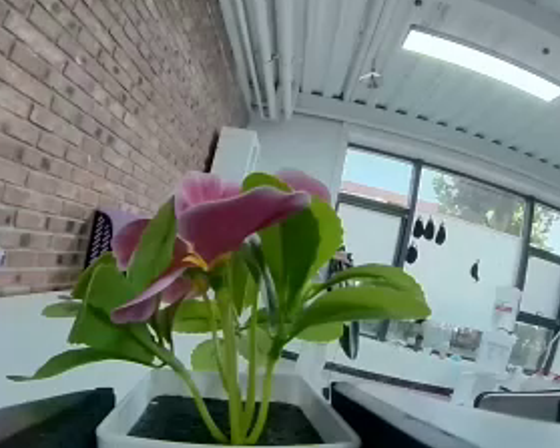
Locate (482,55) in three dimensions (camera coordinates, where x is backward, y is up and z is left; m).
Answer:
(-1.694, 1.067, -1.330)

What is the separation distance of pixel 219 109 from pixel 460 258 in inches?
126.51

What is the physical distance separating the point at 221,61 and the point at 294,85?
42.84 inches

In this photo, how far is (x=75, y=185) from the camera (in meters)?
0.882

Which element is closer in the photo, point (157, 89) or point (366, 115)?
point (157, 89)

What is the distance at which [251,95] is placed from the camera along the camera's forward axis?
10.581ft

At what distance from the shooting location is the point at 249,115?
3.413 m

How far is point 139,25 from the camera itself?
1008 millimetres

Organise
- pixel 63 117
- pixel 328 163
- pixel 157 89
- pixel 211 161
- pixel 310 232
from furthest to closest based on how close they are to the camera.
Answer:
pixel 328 163, pixel 211 161, pixel 157 89, pixel 63 117, pixel 310 232

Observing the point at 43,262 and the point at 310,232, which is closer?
the point at 310,232

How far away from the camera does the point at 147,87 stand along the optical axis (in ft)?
3.928

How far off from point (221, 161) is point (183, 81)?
76.6cm

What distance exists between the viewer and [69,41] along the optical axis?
69.0 cm

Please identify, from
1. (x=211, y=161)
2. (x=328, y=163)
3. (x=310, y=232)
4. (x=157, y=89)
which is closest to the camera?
(x=310, y=232)

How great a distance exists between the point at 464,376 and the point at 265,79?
3521 millimetres

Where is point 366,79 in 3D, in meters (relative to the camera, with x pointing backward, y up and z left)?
(-2.282, 1.128, -0.700)

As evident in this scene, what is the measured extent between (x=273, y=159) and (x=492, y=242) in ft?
9.522

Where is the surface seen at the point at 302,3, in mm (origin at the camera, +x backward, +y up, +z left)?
(-2073, 1690, -223)

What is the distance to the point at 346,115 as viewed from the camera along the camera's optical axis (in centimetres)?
336.6

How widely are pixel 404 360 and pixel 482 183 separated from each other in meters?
2.386

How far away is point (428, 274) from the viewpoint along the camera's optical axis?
3498 mm

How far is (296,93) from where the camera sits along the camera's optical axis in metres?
3.206
